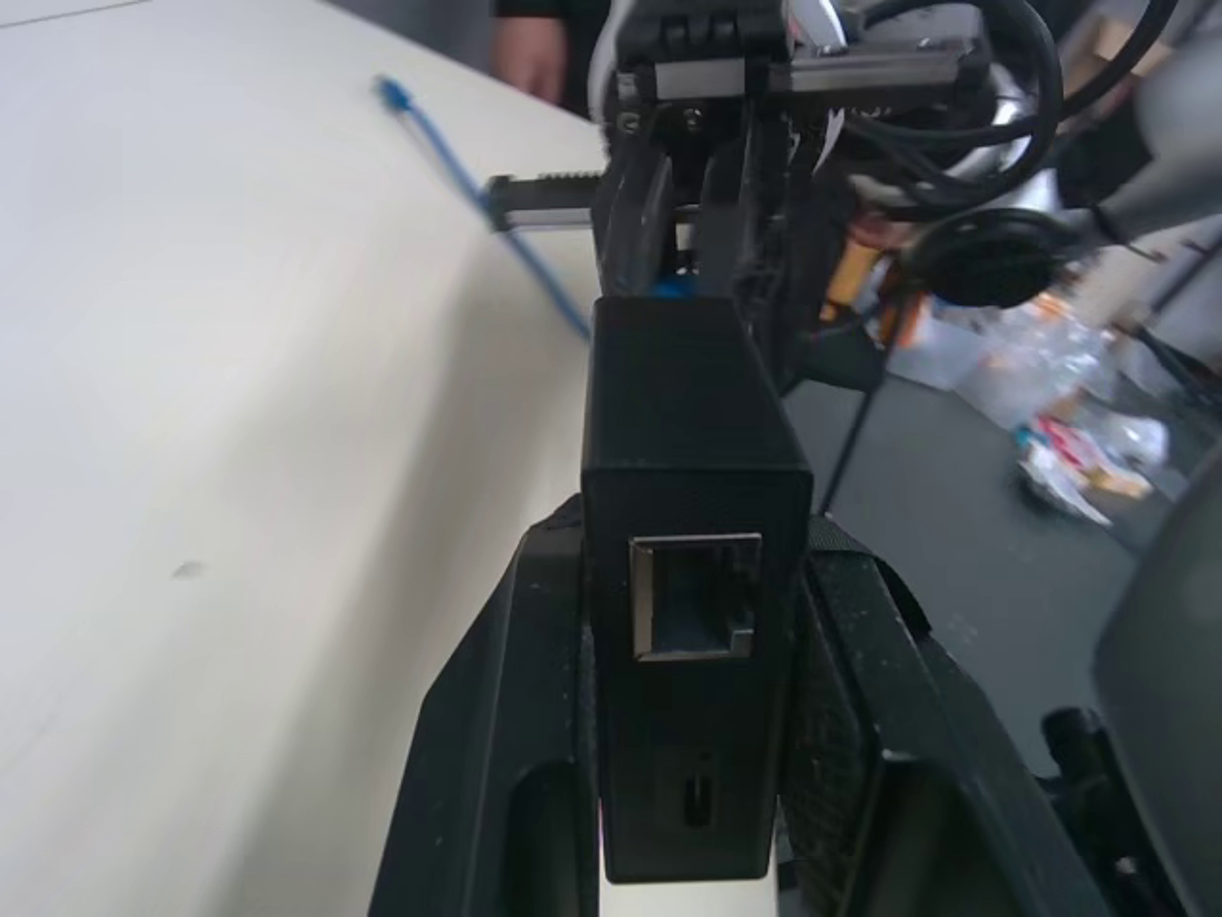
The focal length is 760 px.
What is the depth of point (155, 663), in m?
0.172
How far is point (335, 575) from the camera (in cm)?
20.7
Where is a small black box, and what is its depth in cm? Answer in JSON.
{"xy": [688, 574], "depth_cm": 7.1}
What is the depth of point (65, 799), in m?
0.148
